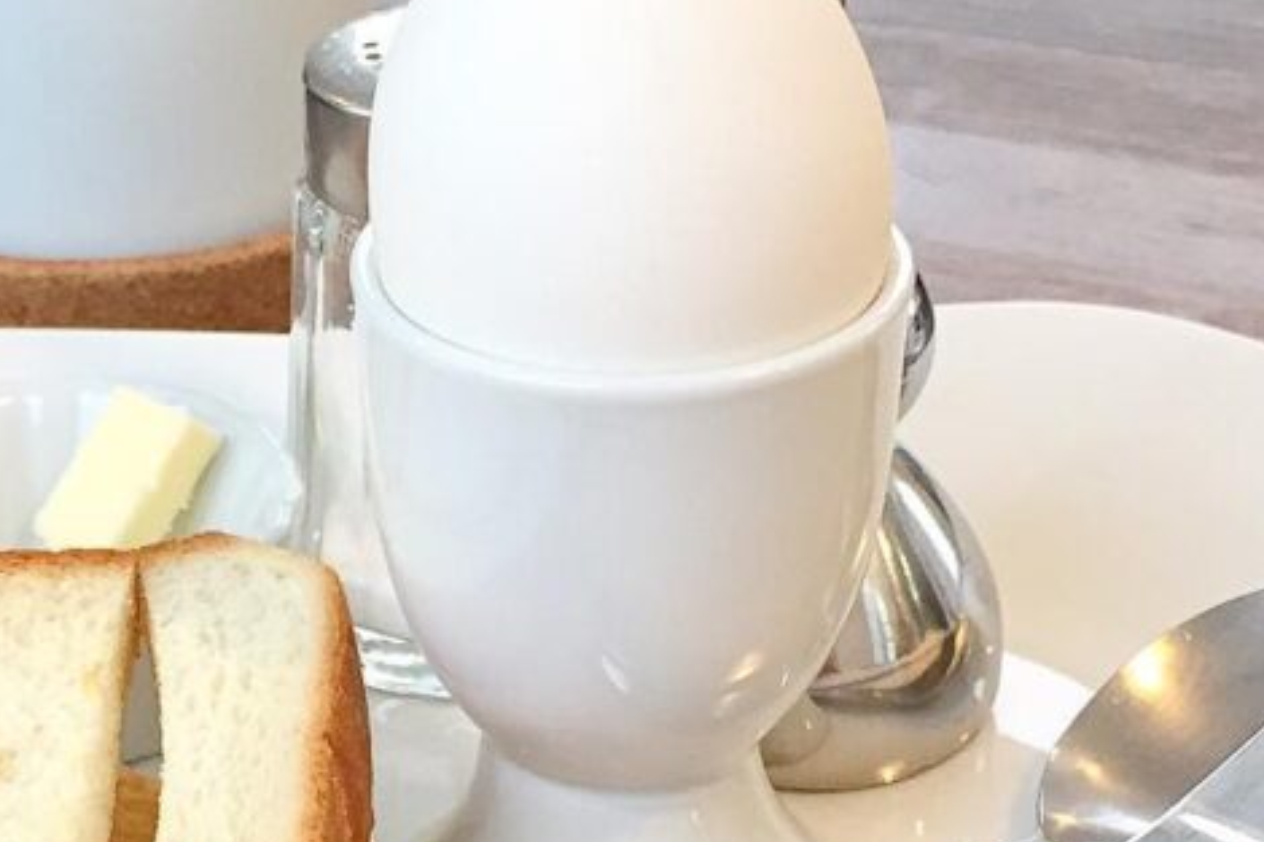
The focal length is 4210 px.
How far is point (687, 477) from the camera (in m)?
0.371
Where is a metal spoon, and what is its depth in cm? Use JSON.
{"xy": [1071, 821], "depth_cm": 41.6}
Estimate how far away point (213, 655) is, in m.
0.408
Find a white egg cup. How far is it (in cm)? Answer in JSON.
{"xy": [638, 638], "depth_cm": 38.1}
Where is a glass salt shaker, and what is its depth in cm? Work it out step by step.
Position in the image: (337, 351)
Opposite edges: (326, 39), (369, 684)
Apparent size = sqrt((369 - 326)**2 + (684 - 39)**2) = 646 px
Actual size ~ 7.1 cm
Depth = focal length * actual size / apparent size = 4210 * 7.1 / 646 = 46.3 cm
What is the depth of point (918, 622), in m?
0.433
